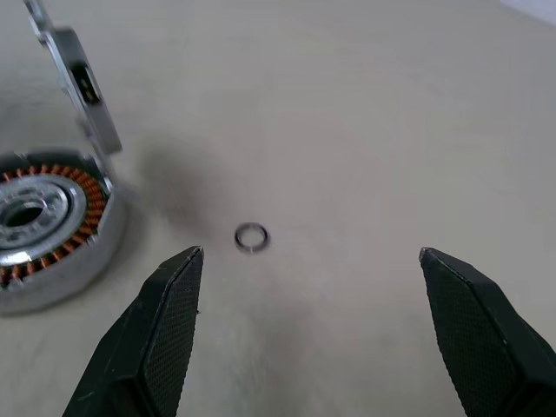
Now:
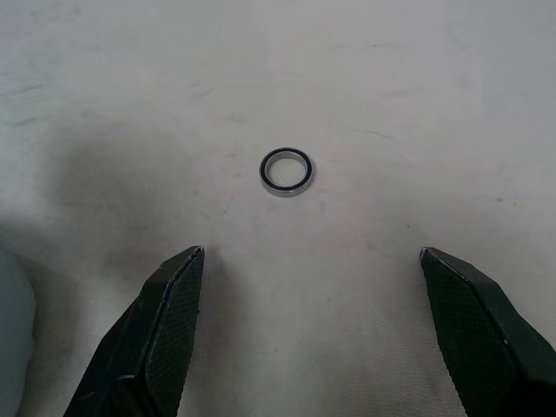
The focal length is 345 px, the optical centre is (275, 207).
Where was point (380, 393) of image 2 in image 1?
[291, 297]
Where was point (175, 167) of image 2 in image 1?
[210, 177]
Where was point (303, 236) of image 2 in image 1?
[272, 223]
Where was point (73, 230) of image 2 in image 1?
[148, 195]
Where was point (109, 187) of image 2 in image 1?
[172, 179]
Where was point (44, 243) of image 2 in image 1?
[131, 198]
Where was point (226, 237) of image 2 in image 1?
[230, 215]
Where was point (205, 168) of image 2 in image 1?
[227, 180]
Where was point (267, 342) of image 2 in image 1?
[239, 264]
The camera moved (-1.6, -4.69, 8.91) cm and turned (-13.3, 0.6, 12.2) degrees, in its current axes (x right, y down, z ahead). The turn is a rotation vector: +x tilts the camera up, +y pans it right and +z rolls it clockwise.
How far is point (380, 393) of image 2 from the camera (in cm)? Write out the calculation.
In image 1: (291, 297)
Lens distortion: small
With the camera's turn undone = (291, 297) rotated by (13.3, -0.6, -12.2) degrees = (297, 211)
Disparity in y = 211 - 393 = -182 px
Pixels from centre = 211 - 207 = 4 px
Depth = (focal length · move down - pixels from centre · move ahead) / disparity = (345 · (-4.69) - 4 · 8.91) / (-182) = (-1618.05 - 35.64) / (-182) = -1653.69 / (-182) = 9.1 cm
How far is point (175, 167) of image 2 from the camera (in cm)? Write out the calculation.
In image 1: (210, 177)
Lens distortion: small
With the camera's turn undone = (210, 177) rotated by (13.3, -0.6, -12.2) degrees = (189, 109)
Disparity in y = 109 - 167 = -58 px
Pixels from centre = 109 - 207 = -98 px
Depth = (focal length · move down - pixels from centre · move ahead) / disparity = (345 · (-4.69) - (-98) · 8.91) / (-58) = (-1618.05 - (-873.18)) / (-58) = -744.87 / (-58) = 12.8 cm
